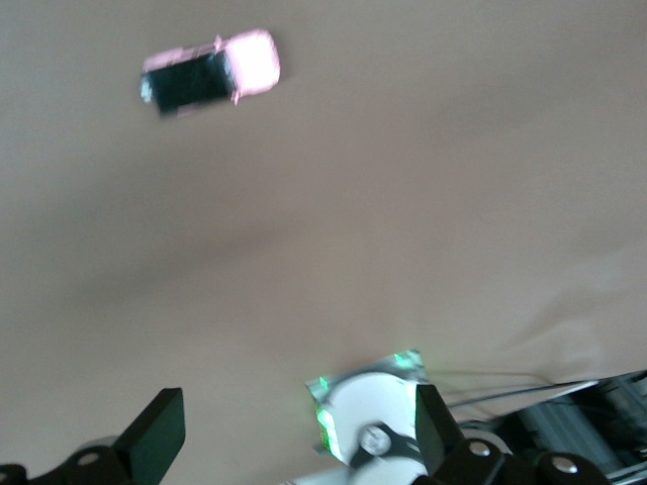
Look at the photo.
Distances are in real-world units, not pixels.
[request] Judging from the image, how far is the spot at pixel <604, 204> from the spot at pixel <499, 121>? Tell me briefly.
[reply] approx 9 inches
[request] Can you tell how far the spot at pixel <594, 193> is from the camera? Tell me briefly.
[reply] Its depth is about 21 inches.
[request] What distance separates the spot at pixel <301, 232> from the camera? Tell me briefly.
[reply] The spot at pixel <301, 232> sits about 20 inches away.
[request] Give me the range from the camera to the spot at pixel <397, 316>. Tell me briefly.
[reply] Estimated at 24 inches.
[request] The spot at pixel <499, 121> vs the spot at pixel <604, 204>, which is nearer the lens? Tell me briefly.
[reply] It looks like the spot at pixel <499, 121> is nearer.
